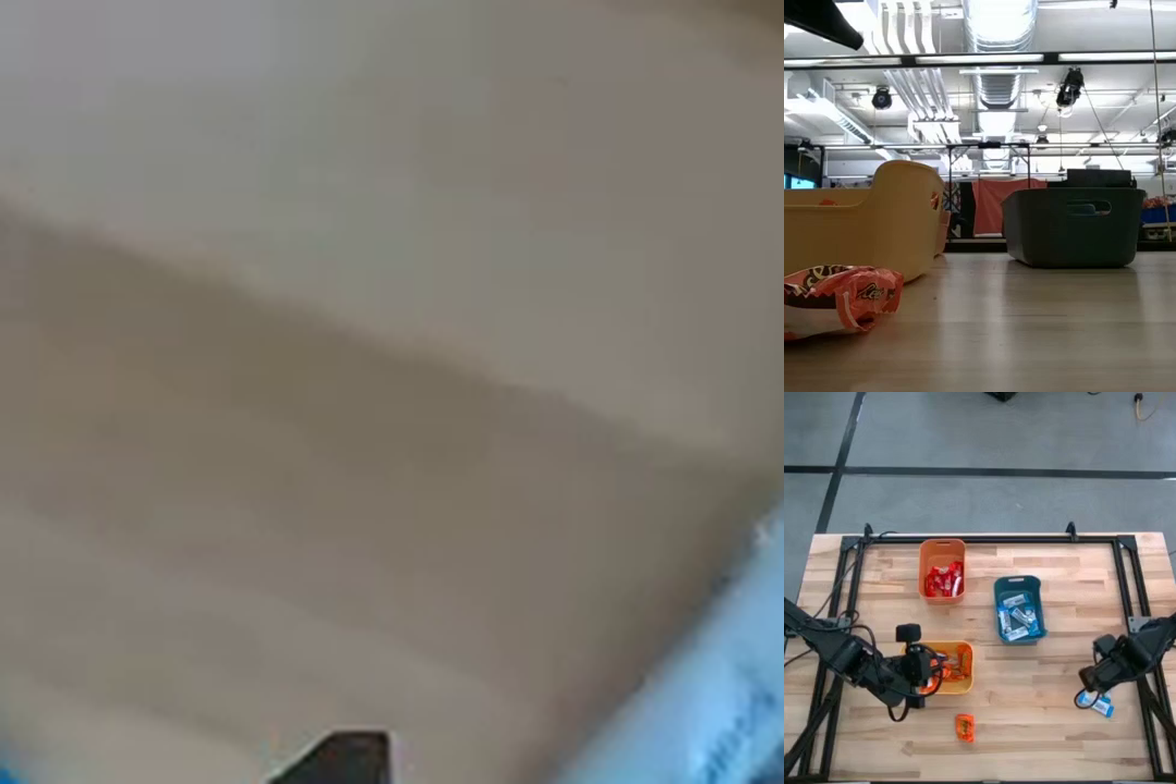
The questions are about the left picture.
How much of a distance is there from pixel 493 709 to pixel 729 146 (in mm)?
57

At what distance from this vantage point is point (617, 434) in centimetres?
13.9

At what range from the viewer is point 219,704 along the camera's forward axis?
0.498 ft

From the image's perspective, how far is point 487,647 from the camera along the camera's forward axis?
0.146 m

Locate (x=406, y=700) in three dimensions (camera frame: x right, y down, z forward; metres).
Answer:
(0.002, 0.029, 0.149)

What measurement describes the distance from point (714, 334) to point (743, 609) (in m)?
0.024

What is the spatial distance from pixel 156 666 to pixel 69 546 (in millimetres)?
14

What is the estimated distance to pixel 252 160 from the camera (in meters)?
0.137

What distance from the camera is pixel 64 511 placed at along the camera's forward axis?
14.8cm

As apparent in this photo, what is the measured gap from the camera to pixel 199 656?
150mm

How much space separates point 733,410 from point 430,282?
0.094 ft

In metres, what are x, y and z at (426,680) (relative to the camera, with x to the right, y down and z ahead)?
(0.003, 0.027, 0.148)

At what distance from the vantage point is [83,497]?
5.81 inches

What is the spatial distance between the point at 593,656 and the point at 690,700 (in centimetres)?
1.3

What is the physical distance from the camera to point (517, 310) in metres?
0.137

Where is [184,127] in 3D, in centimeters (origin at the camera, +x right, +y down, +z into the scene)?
(-1.6, -2.2, 13.7)

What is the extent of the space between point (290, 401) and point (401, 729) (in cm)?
3.3

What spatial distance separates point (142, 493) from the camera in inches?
5.77
